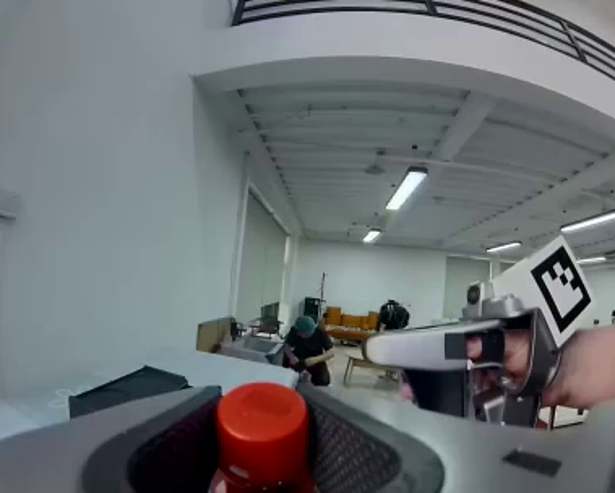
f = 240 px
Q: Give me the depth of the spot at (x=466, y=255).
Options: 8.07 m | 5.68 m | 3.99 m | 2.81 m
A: 5.68 m
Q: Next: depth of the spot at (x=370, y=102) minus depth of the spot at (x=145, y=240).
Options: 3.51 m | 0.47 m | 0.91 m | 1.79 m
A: 0.91 m
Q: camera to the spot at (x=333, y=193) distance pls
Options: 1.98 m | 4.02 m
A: 4.02 m
